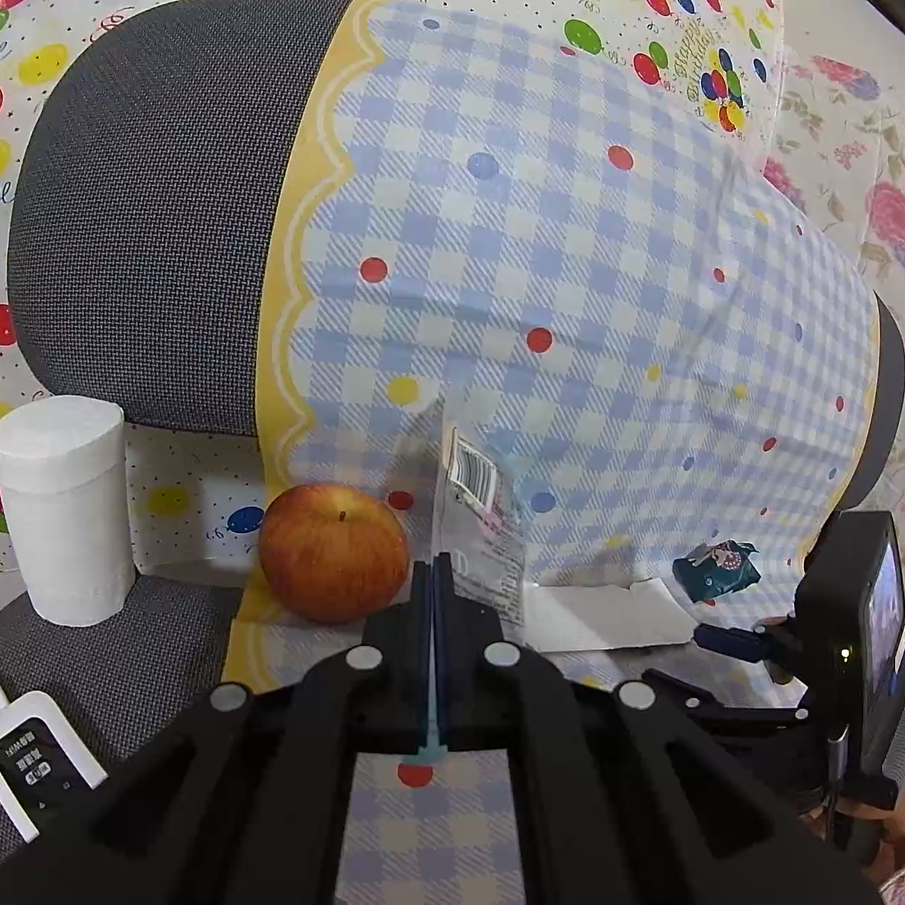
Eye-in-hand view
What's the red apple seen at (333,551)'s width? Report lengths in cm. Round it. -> about 8 centimeters
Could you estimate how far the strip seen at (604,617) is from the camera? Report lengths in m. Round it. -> about 0.27 meters
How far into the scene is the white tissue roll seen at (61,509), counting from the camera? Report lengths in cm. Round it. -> about 14 centimeters
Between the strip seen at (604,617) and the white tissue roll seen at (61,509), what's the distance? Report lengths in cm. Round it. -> about 33 centimeters
